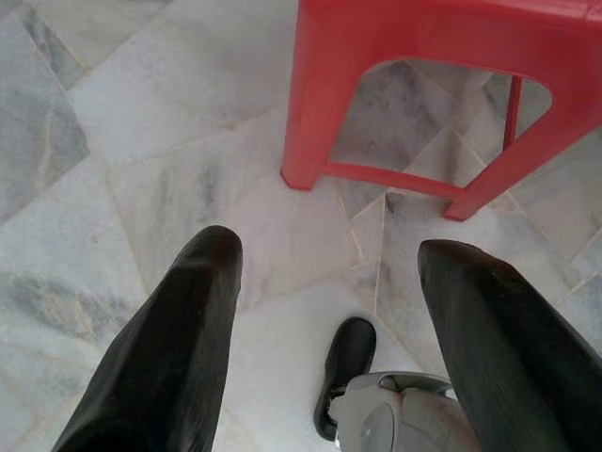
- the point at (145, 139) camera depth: 67.8 centimetres.
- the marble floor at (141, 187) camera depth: 66.7 centimetres.
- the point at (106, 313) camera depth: 64.2 centimetres.
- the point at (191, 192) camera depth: 66.5 centimetres.
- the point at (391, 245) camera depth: 65.4 centimetres.
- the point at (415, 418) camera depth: 28.3 centimetres.
